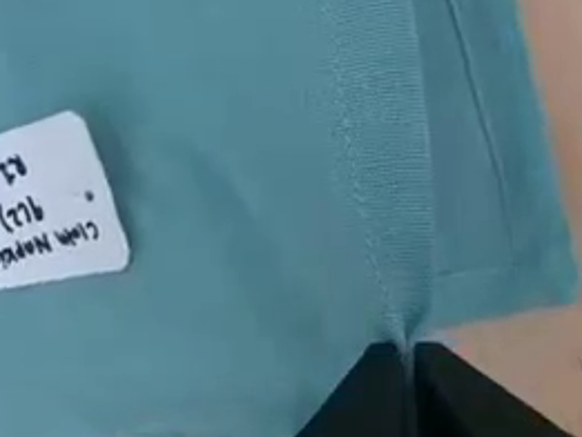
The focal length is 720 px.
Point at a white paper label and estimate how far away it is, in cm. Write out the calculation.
Location: (32, 197)
Edge pixels: (11, 131), (58, 280)
Size in the image = √((58 - 11)² + (280 - 131)²) = 156 px
Physical size ≈ 3.7 cm
Distance = focal length · physical size / size in the image = 720 · 3.7 / 156 = 17.1 cm
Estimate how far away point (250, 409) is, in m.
0.184
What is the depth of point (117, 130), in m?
0.169
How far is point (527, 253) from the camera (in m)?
0.174
